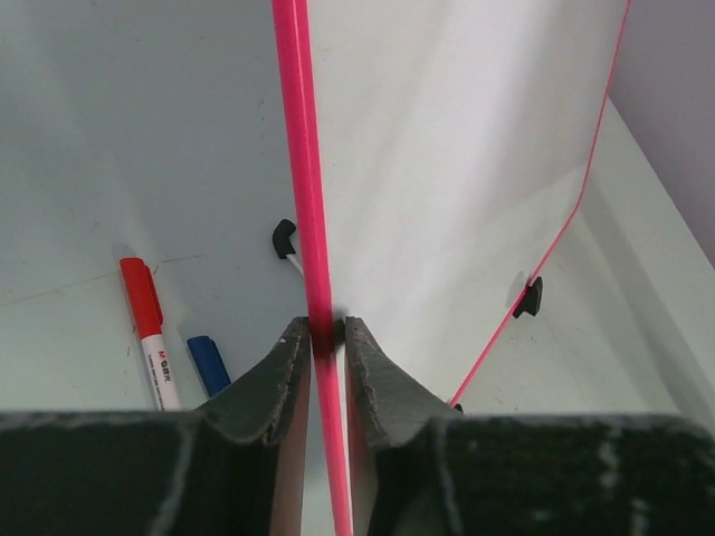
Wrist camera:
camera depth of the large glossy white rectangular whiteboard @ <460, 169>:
8 inches
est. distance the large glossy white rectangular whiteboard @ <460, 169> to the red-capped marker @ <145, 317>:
6 inches
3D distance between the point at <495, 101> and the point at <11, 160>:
9 inches
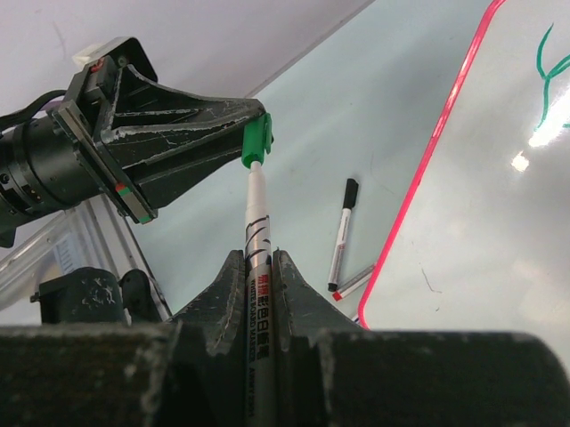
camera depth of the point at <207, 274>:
19 inches
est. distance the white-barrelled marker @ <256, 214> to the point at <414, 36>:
21 inches
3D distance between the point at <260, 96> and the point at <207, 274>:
12 inches
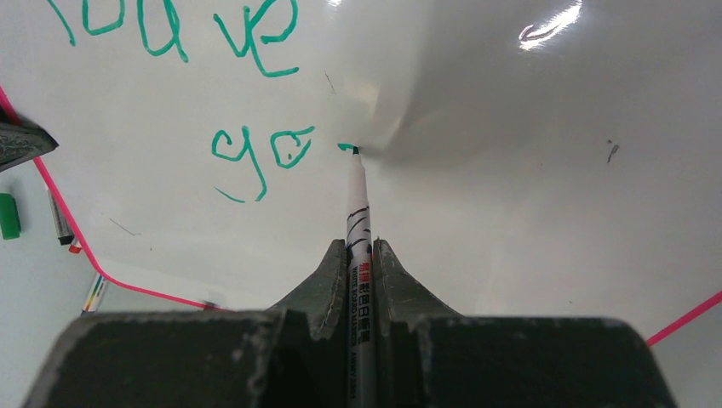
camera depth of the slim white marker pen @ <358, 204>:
6 inches
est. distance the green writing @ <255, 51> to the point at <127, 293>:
11 inches
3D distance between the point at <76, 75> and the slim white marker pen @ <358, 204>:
6 inches
